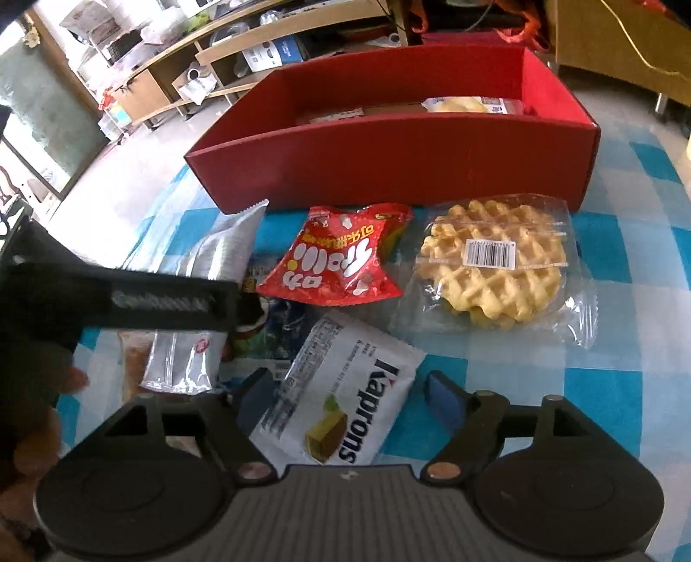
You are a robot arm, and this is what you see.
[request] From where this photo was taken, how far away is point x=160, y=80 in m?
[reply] 0.996 meters
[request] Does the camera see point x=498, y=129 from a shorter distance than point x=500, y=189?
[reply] yes
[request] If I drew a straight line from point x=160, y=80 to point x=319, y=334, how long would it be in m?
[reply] 1.535 meters
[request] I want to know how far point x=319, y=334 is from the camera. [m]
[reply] 0.161 meters
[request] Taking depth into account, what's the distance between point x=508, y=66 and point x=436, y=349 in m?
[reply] 0.292 meters
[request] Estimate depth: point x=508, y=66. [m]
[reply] 0.230 meters
